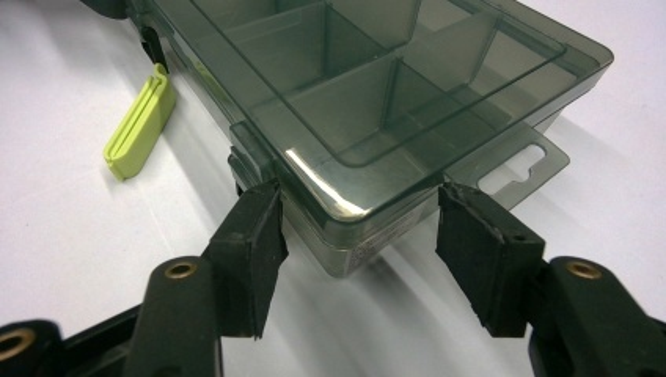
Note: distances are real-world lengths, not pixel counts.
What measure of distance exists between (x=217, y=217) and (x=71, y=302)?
5.5cm

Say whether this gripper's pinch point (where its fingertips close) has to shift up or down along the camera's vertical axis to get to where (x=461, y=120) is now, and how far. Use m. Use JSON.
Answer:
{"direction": "up", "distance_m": 0.025}

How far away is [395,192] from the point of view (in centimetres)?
7.9

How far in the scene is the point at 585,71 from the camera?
11.2 cm

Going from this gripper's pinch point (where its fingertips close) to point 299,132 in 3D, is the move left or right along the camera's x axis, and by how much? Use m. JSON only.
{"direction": "left", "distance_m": 0.017}

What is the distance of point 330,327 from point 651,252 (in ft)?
0.42

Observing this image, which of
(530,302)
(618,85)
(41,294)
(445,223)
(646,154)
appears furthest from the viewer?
(618,85)

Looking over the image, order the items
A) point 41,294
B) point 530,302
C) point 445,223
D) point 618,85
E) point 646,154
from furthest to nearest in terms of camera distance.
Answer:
point 618,85, point 646,154, point 41,294, point 445,223, point 530,302

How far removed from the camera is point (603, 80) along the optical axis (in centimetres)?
19.5

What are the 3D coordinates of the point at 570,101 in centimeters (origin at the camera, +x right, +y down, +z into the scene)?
(8.1, -3.0, 11.5)

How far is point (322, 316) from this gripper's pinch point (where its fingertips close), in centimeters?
3.9

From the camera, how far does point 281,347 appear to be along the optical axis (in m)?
0.11

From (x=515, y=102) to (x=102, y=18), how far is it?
0.24 meters

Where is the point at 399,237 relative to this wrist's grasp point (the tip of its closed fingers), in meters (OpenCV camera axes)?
(0.017, 0.013, 0.020)

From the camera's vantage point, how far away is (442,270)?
126 millimetres

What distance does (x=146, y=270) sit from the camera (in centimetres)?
12.3

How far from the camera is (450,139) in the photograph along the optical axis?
0.296 ft

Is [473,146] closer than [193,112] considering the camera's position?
Yes

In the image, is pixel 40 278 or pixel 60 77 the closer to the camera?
pixel 40 278

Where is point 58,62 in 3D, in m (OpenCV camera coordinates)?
(-0.151, -0.070, 0.187)

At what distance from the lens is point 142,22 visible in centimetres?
16.2

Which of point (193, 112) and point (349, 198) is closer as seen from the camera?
point (349, 198)

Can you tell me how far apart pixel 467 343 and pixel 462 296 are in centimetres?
1.6

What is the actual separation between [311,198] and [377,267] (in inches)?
2.33

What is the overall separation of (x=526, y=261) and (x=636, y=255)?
0.347 feet

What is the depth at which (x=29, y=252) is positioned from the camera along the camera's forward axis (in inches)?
4.91

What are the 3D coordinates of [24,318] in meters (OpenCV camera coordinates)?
(-0.099, 0.042, 0.110)
